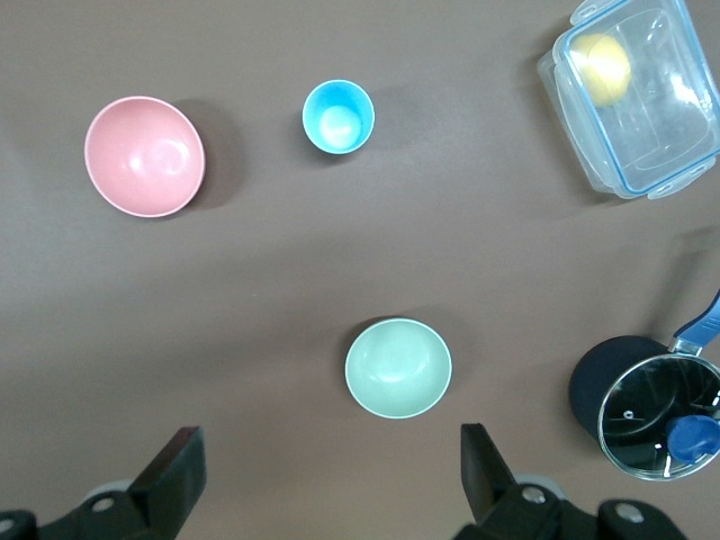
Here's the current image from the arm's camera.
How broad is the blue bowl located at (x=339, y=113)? 0.083 meters
